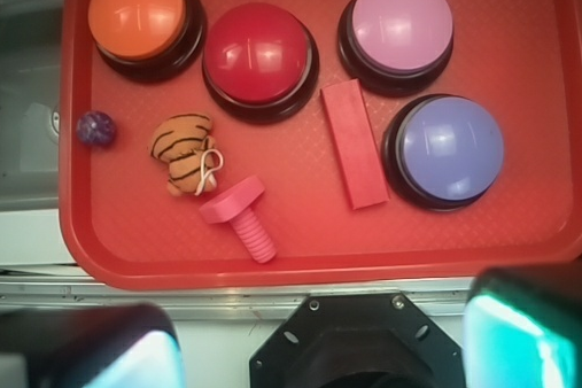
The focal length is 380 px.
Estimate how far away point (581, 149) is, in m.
0.282
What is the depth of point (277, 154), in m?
0.285
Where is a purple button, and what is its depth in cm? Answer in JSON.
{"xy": [403, 16], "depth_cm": 25.6}
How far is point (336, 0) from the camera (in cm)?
29.0
